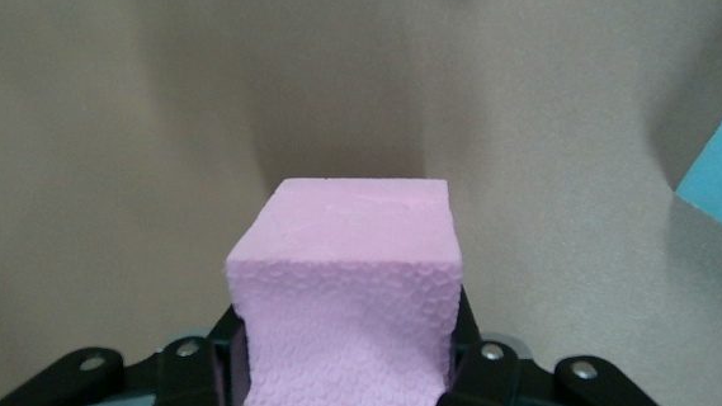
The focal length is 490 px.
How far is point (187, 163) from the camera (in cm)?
23.1
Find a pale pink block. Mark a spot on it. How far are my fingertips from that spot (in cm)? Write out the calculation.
Where the fingertips would meet: at (355, 322), depth ≈ 16.4 cm
Pale pink block: at (344, 273), depth ≈ 12.1 cm
Ahead = object depth - fingertip depth = 12.1 - 16.4 = -4.3 cm
Right of the fingertips ≈ 0.0 cm
Down from the fingertips ≈ -2.9 cm
Total distance = √(ahead² + right² + down²) = √((-4.3)² + 0.0² + (-2.9)²) = 5.2 cm
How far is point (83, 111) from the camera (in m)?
0.24
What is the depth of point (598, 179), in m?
0.20
